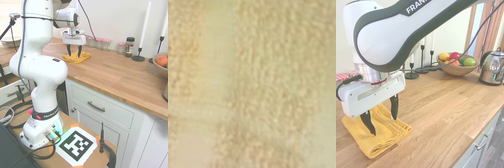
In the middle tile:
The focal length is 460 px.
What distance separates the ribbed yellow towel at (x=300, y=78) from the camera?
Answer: It's 155 millimetres away.
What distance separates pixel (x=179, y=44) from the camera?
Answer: It's 161 millimetres away.
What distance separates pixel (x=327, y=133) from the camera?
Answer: It's 157 millimetres away.
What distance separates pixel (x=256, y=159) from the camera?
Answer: It's 159 millimetres away.
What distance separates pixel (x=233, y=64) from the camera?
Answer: It's 159 millimetres away.
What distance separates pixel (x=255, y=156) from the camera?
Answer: It's 159 millimetres away.
